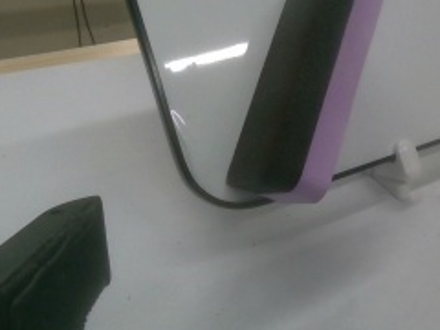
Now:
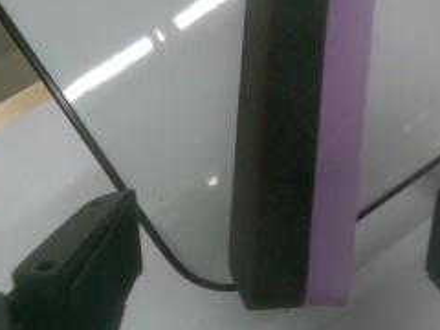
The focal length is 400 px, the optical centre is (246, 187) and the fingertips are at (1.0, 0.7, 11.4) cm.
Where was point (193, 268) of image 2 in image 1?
[197, 178]
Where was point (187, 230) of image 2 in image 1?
[201, 146]
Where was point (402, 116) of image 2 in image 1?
[369, 118]
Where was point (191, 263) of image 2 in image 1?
[197, 173]
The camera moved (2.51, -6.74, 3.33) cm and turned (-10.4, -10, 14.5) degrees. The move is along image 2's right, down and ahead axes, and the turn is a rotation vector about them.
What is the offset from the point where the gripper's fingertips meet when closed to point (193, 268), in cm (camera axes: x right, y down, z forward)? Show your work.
In image 1: (197, 178)
Lens distortion: small
With the camera's turn undone = (197, 178) rotated by (10.4, 10, -14.5) degrees = (256, 109)
Shift in y = 109 - 268 = -159 px
Pixels from centre = 109 - 187 = -78 px
Depth = (focal length · move down - pixels from centre · move ahead) / shift = (400 · (-6.74) - (-78) · 3.33) / (-159) = (-2696 - (-259.74)) / (-159) = -2436.26 / (-159) = 15.3 cm
Right of the camera = (x - centre x) · depth / focal length = (193 - 246) · 15.3 / 400 = -2.0 cm
Down from the camera = (y - centre y) · depth / focal length = (268 - 187) · 15.3 / 400 = 3.1 cm
From the fingertips = (right, down, depth) - fingertips = (-2.0, 3.1, 15.3) - (1.0, 0.7, 11.4) = (-3.0, 2.4, 3.9) cm
Would closing now pinch that exact spot? no
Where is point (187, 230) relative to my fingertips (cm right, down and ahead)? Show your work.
In image 1: (201, 146)
Lens distortion: small
With the camera's turn undone = (201, 146) rotated by (10.4, 10, -14.5) degrees = (252, 76)
Shift in y = 76 - 230 = -154 px
Pixels from centre = 76 - 187 = -111 px
Depth = (focal length · move down - pixels from centre · move ahead) / shift = (400 · (-6.74) - (-111) · 3.33) / (-154) = (-2696 - (-369.63)) / (-154) = -2326.37 / (-154) = 15.1 cm
Right of the camera = (x - centre x) · depth / focal length = (187 - 246) · 15.1 / 400 = -2.2 cm
Down from the camera = (y - centre y) · depth / focal length = (230 - 187) · 15.1 / 400 = 1.6 cm
From the fingertips = (right, down, depth) - fingertips = (-2.2, 1.6, 15.1) - (1.0, 0.7, 11.4) = (-3.2, 0.9, 3.7) cm
Would closing now pinch that exact spot? no
